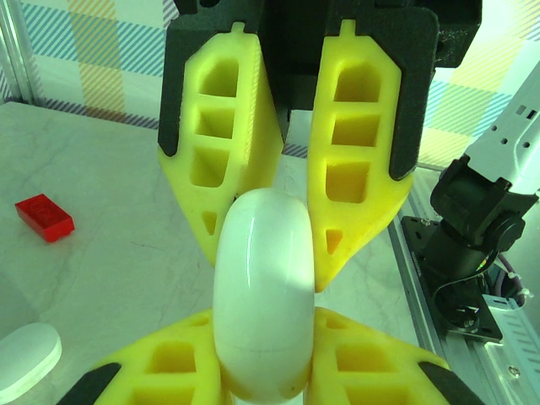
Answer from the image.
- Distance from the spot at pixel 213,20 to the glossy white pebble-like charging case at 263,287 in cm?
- 7.1 cm
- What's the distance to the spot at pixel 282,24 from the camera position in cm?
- 10.5 cm
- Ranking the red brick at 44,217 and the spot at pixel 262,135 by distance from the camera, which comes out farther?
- The red brick at 44,217
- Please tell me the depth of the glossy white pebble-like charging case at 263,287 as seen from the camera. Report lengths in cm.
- 5.8 cm
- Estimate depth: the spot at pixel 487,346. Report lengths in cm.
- 34.7 cm
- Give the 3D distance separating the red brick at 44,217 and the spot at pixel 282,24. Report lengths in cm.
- 37.4 cm
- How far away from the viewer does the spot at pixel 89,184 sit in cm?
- 46.3 cm
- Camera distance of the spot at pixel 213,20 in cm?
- 8.7 cm
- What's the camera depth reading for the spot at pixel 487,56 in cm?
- 55.7 cm
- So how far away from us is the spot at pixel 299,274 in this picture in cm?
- 6.1 cm
